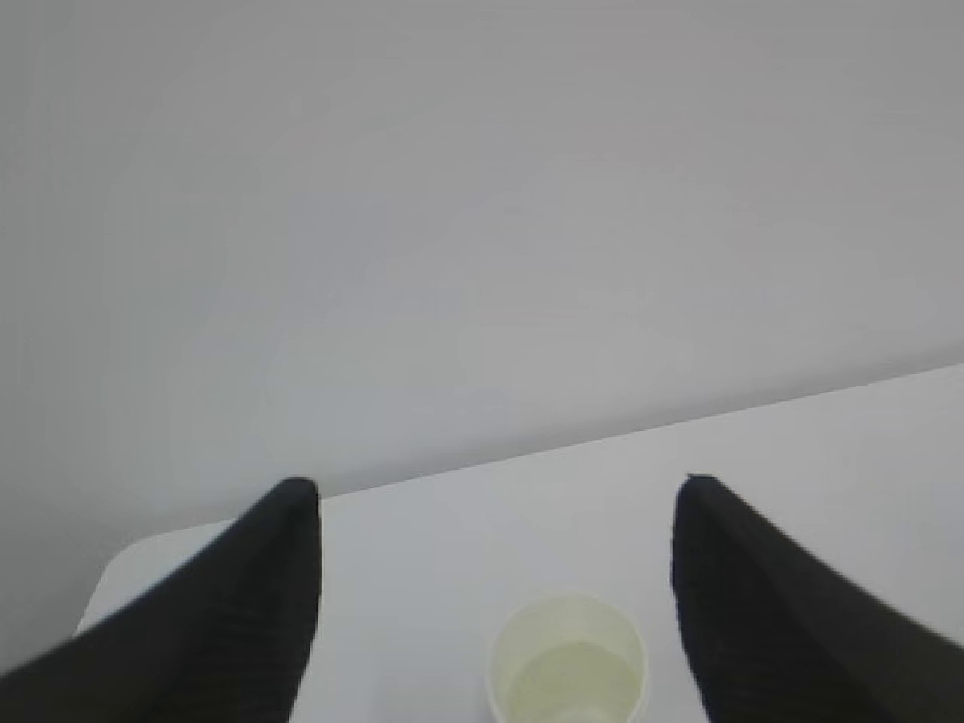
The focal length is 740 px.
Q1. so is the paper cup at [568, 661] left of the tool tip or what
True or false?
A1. False.

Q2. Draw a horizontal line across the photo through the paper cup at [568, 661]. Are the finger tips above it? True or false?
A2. True.

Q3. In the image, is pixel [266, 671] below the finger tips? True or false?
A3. True.

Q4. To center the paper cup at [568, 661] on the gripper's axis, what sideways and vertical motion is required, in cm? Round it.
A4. Right by 4 centimetres, then down by 18 centimetres.

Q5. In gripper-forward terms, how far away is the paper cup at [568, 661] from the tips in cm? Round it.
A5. 17 centimetres.

